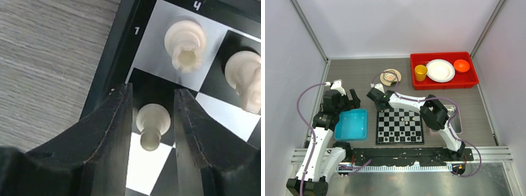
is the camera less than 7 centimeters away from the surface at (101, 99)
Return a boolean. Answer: False
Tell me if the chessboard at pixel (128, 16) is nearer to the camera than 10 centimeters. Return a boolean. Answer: False
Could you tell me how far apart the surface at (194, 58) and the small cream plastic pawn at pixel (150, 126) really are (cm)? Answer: Roughly 4.3 centimeters
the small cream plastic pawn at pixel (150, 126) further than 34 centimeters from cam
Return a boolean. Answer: False
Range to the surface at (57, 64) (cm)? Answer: Roughly 17.3 centimeters
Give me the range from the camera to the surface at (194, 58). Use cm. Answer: Roughly 11.8 centimeters
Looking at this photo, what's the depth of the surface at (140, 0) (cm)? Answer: Roughly 13.8 centimeters
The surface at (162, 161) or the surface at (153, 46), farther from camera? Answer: The surface at (162, 161)
